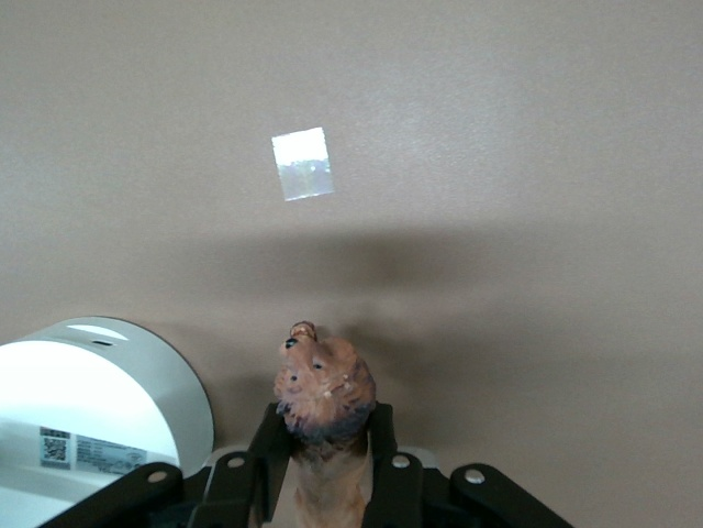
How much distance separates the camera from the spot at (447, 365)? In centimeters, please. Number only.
20.6

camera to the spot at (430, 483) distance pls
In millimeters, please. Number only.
116

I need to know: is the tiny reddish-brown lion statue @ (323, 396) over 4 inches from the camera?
Yep

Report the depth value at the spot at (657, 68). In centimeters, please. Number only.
17.9

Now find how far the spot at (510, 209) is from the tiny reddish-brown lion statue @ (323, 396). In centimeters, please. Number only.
12.0

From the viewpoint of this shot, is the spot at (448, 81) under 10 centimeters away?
Nope

